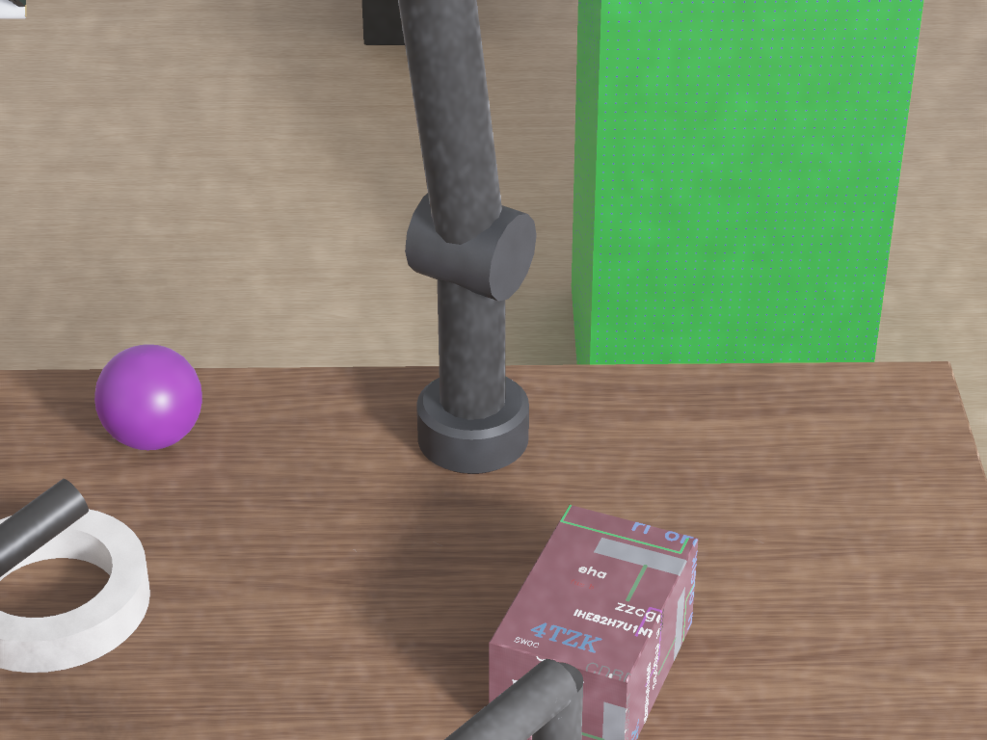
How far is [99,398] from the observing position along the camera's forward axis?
127.3 cm

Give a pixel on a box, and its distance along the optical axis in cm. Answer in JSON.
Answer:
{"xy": [601, 617], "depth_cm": 108.6}

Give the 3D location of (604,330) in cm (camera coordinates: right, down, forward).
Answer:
(12.7, -4.5, 234.9)

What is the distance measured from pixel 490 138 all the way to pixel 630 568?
25.3 cm

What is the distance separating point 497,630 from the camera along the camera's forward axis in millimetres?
1078

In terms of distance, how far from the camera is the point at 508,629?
1.079 metres

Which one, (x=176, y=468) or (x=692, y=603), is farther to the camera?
(x=176, y=468)

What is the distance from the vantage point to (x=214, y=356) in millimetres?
2713

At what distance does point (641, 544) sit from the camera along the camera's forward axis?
1.132m

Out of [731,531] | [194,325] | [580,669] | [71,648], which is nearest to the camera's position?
[580,669]

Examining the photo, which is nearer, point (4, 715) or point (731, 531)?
point (4, 715)

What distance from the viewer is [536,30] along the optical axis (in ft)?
11.279

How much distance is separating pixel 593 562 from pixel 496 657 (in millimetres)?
83

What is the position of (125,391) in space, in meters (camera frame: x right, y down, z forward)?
(-0.226, 0.013, 1.261)

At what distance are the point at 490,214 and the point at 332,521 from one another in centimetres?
21.6

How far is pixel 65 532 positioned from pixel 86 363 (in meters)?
1.520

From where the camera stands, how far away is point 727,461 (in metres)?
1.293

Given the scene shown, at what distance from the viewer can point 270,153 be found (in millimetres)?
3123
